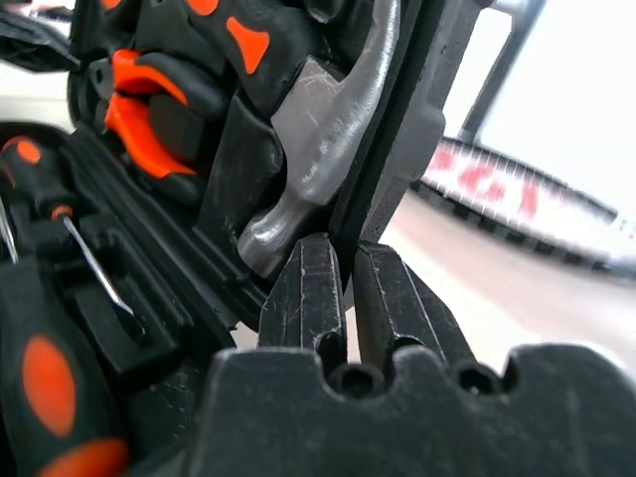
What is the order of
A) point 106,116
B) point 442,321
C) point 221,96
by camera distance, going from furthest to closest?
point 106,116
point 221,96
point 442,321

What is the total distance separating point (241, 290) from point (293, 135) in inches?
1.63

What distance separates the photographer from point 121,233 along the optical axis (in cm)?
11.7

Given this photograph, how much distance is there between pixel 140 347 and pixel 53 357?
0.045 metres

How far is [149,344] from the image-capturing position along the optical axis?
0.310 feet

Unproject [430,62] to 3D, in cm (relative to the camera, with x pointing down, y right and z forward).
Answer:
(-3.0, 2.0, 6.8)

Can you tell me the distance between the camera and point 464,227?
0.331 metres

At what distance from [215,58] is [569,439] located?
0.337ft

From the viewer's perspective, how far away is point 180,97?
0.348 ft

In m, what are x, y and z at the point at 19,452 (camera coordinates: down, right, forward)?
(0.058, -0.079, 0.104)

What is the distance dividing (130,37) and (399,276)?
128 millimetres

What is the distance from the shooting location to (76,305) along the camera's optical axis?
9.7 centimetres

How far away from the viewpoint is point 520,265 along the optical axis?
1.001 feet

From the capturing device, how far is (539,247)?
0.312m

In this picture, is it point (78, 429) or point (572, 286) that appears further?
point (572, 286)

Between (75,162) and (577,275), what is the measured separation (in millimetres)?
354

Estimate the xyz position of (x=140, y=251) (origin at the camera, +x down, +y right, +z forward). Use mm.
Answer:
(5, -50, 113)

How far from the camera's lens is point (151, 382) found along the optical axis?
0.294 feet

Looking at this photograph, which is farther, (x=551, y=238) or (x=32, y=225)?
(x=551, y=238)

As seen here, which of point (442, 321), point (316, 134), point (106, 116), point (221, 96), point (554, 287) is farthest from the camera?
point (554, 287)

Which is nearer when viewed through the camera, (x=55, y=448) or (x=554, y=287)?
(x=55, y=448)

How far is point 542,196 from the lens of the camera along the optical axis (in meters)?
0.410

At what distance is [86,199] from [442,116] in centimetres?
11.6
